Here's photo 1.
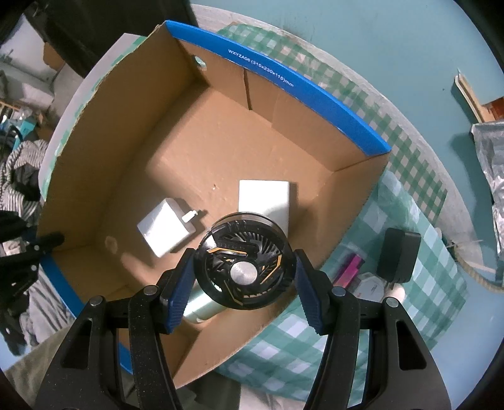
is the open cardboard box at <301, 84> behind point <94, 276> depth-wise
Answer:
no
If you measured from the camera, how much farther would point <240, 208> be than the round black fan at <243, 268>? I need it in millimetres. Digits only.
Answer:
86
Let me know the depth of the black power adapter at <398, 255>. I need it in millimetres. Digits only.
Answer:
168
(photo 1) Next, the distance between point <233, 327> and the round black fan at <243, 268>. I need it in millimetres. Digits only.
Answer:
87
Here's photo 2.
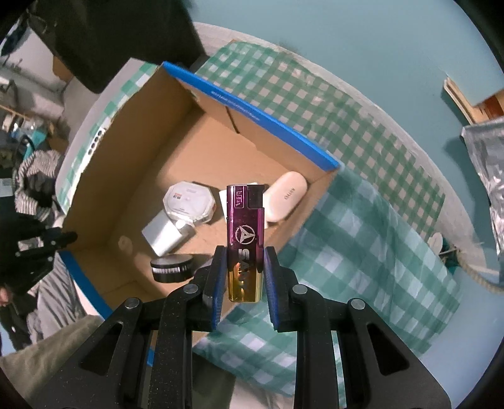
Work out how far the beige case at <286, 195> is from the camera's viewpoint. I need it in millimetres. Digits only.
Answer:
217
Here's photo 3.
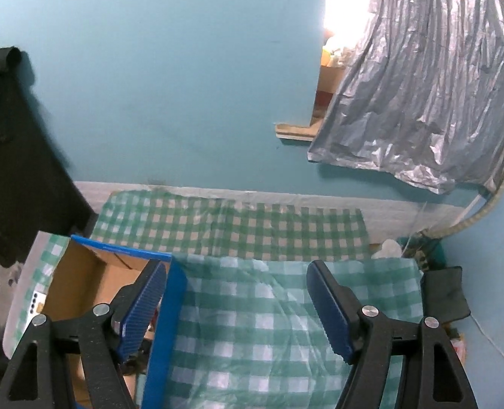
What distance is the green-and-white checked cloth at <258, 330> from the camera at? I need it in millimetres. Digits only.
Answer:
372
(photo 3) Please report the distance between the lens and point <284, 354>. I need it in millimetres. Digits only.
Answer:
343
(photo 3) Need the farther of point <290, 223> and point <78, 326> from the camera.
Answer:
point <290, 223>
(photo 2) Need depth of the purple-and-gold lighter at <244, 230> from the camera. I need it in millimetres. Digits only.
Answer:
113
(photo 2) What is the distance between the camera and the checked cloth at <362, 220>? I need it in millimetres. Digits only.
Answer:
241
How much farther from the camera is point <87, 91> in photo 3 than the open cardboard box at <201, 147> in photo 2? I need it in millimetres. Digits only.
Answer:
302
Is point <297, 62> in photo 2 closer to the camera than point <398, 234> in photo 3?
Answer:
yes
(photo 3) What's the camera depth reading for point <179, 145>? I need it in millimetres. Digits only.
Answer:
766
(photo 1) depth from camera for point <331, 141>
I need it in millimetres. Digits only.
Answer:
149
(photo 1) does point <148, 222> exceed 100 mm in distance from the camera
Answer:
yes
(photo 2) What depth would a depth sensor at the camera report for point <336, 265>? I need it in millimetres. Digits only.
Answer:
243
